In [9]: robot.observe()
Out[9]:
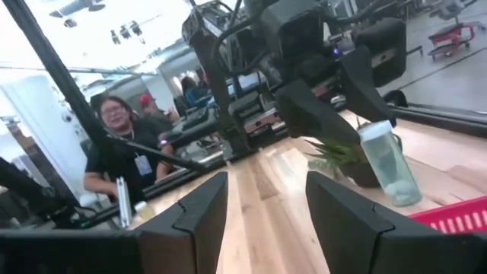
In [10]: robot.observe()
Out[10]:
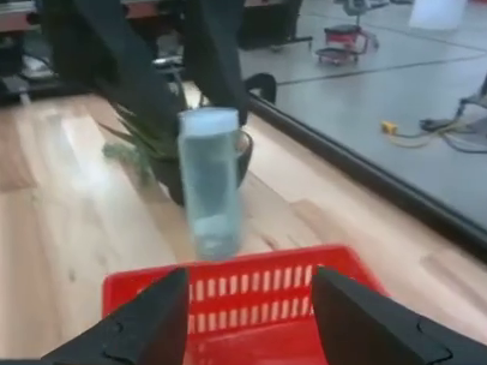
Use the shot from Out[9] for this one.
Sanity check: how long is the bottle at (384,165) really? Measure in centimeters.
6.5 cm

